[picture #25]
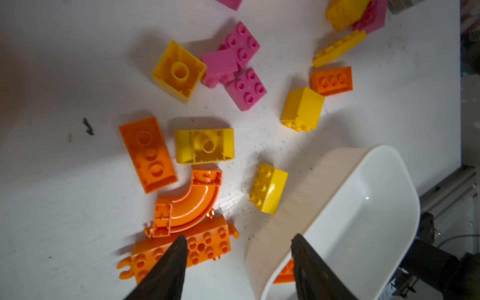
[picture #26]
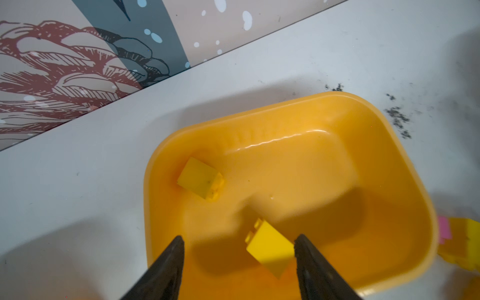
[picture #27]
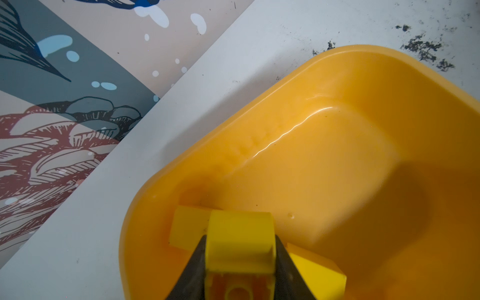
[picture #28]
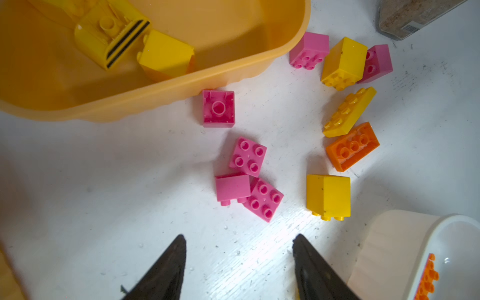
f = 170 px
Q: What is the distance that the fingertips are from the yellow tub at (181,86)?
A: 0.105 m
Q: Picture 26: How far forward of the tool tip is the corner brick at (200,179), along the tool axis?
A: 0.091 m
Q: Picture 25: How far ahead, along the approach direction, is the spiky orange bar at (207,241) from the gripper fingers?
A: 0.058 m
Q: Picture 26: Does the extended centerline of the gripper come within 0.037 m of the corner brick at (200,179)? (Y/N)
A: N
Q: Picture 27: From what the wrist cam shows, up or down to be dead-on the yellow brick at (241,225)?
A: Up
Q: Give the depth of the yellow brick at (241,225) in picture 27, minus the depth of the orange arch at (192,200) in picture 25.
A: -0.099 m
